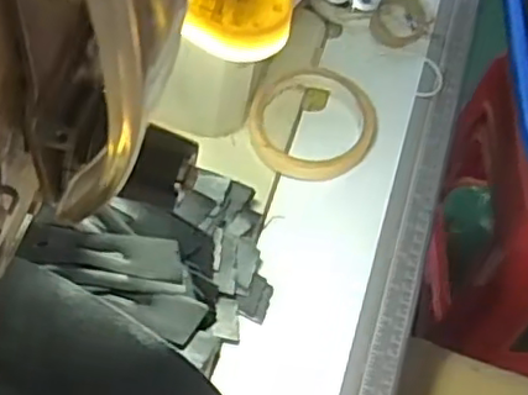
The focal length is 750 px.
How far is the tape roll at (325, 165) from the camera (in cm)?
55.2
